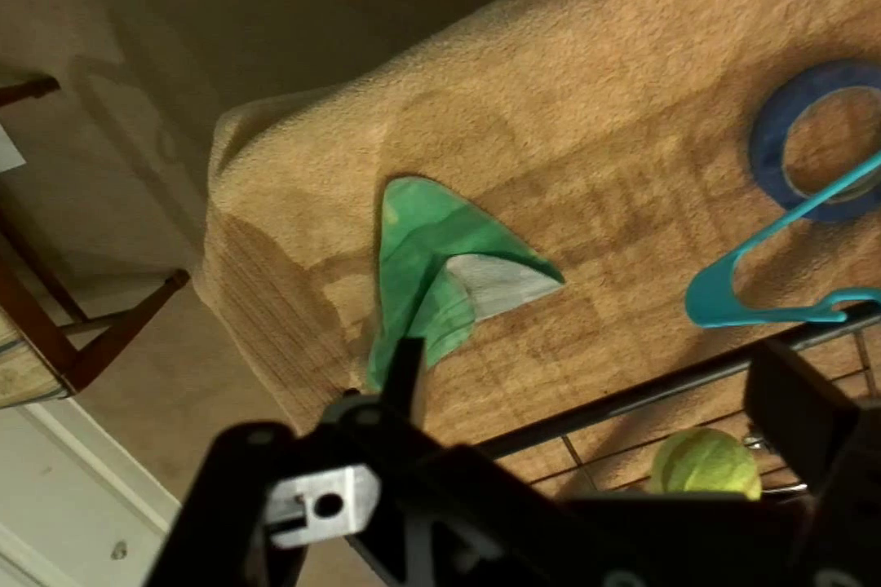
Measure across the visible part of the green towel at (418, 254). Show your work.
Actual span ≈ 13.5 cm
Edges: (383, 198), (468, 335)
Span in the image = sqrt((468 - 383)^2 + (335 - 198)^2) = 161 px
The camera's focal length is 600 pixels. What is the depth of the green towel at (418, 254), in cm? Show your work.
Distance from the camera = focal length * actual span / span in the image = 600 * 13.5 / 161 = 50.3 cm
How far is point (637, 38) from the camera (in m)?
0.406
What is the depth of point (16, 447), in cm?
143.7
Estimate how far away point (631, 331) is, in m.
0.517
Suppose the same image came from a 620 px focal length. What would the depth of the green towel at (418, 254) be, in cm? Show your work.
Distance from the camera = focal length * actual span / span in the image = 620 * 13.5 / 161 = 52.0 cm
